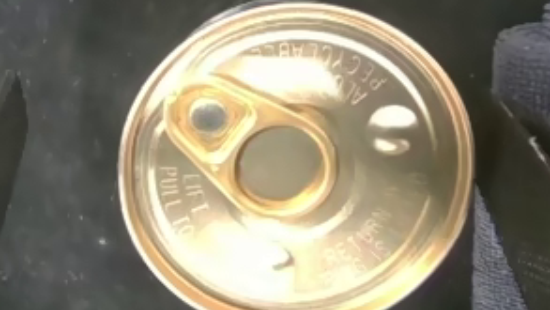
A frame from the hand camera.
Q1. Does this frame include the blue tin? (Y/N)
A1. N

